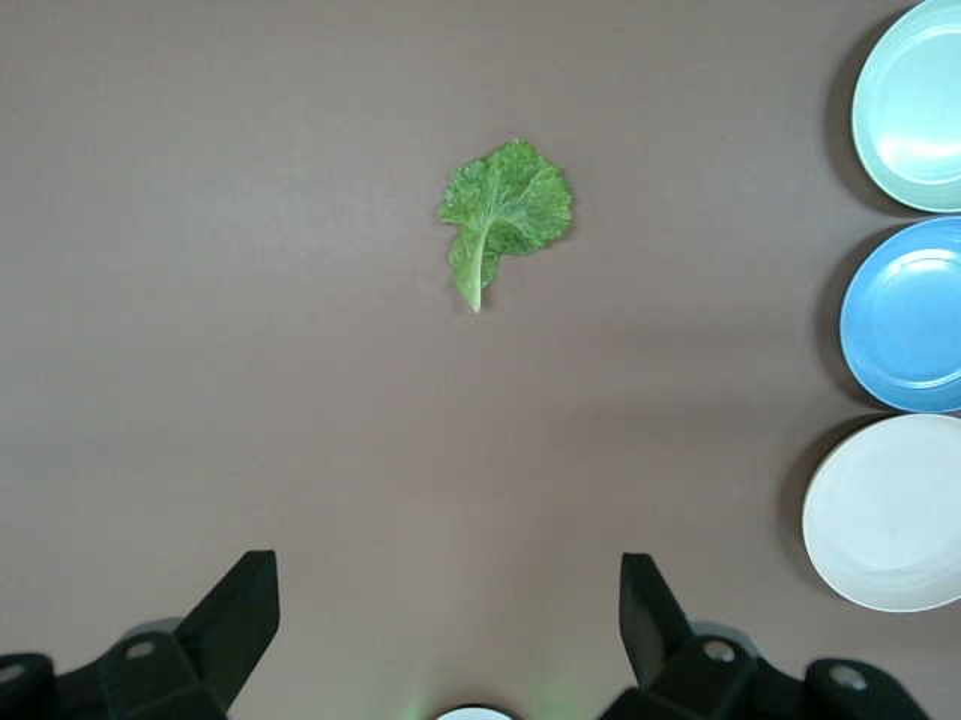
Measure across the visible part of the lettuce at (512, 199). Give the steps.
True size ~ 13.7 cm
Edge pixels: (449, 256), (551, 165)
Size in the image = sqrt((551 - 449)**2 + (256 - 165)**2) = 137 px
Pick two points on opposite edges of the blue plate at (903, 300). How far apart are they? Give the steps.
True size ~ 18.0 cm
Edge pixels: (900, 231), (900, 408)
Size in the image = 408 - 231 = 177 px
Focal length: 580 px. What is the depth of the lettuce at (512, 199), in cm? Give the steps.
Depth = focal length * true size / size in the image = 580 * 13.7 / 137 = 58.0 cm
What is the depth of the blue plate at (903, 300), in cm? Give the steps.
Depth = focal length * true size / size in the image = 580 * 18.0 / 177 = 59.0 cm
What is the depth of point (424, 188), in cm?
59.7
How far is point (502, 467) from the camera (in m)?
0.647
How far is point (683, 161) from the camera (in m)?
0.582
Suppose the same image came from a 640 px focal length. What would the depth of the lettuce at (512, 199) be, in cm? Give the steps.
Depth = focal length * true size / size in the image = 640 * 13.7 / 137 = 64.0 cm
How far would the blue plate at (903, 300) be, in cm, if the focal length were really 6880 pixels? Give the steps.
Depth = focal length * true size / size in the image = 6880 * 18.0 / 177 = 699.7 cm
